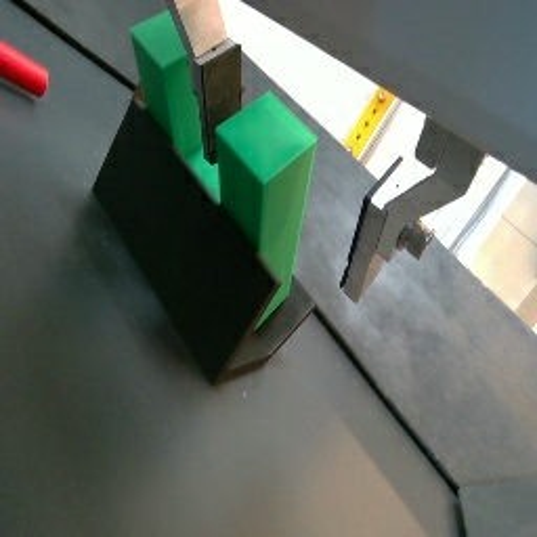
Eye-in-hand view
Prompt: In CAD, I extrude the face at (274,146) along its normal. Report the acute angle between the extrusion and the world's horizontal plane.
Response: 40 degrees.

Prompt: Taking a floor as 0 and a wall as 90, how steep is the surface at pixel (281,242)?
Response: 90 degrees.

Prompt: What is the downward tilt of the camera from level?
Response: 13 degrees.

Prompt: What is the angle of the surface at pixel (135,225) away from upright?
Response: 0 degrees.

